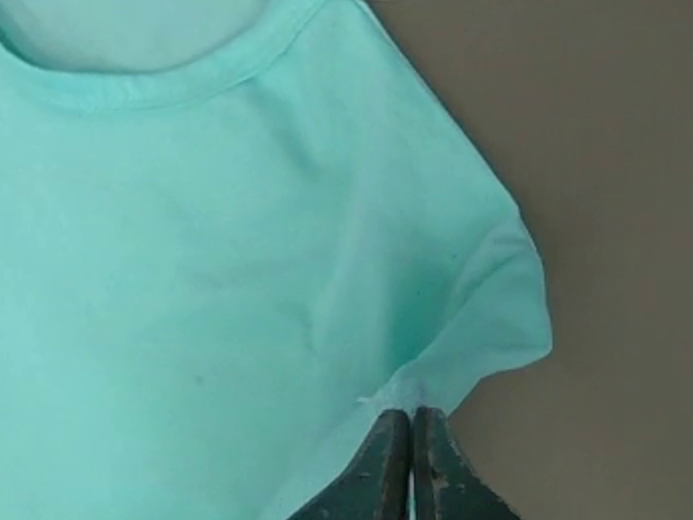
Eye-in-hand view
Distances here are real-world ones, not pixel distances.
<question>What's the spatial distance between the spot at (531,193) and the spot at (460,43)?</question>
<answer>2.2 inches.</answer>
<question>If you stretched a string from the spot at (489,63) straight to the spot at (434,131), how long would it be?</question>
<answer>1.1 inches.</answer>
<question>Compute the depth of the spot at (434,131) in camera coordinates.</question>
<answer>10.8 inches.</answer>
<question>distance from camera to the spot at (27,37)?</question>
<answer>12.4 inches.</answer>
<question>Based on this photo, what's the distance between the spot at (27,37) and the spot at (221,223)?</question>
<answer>4.0 inches.</answer>
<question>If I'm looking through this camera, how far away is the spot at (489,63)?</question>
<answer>10.5 inches.</answer>
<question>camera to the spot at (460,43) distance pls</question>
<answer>10.6 inches.</answer>
